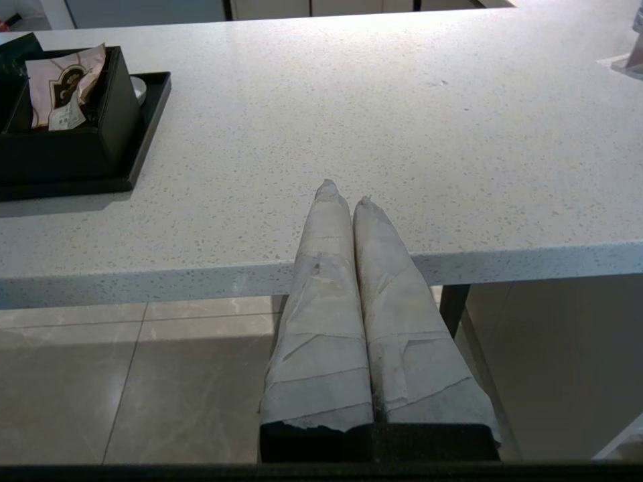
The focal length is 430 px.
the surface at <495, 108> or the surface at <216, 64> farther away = surface at <216, 64>
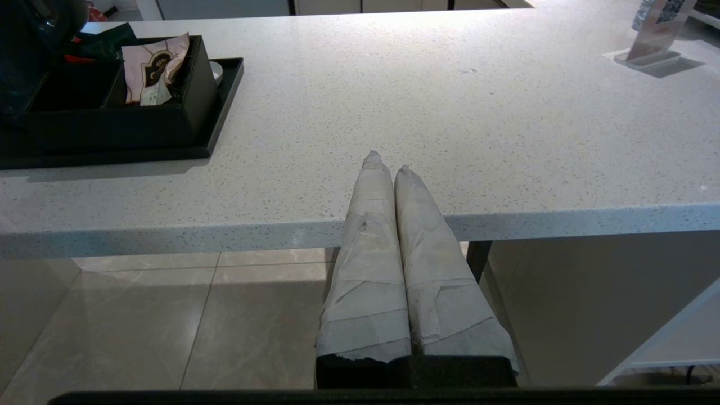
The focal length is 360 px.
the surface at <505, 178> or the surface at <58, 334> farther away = surface at <58, 334>
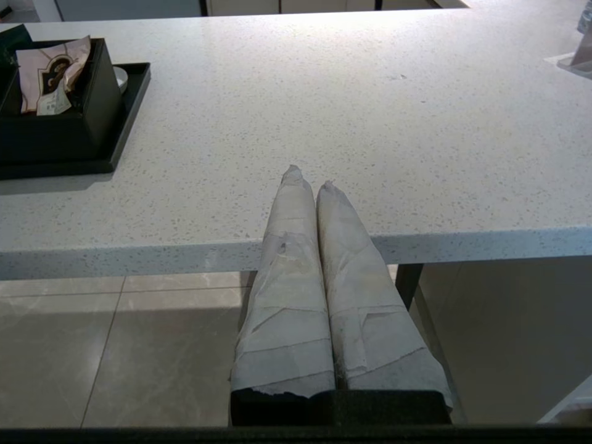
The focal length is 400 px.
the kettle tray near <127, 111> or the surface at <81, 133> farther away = kettle tray near <127, 111>
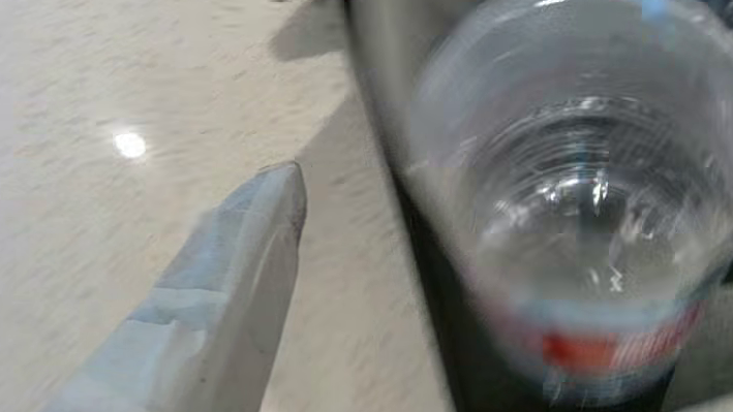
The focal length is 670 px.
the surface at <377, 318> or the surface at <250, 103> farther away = surface at <250, 103>
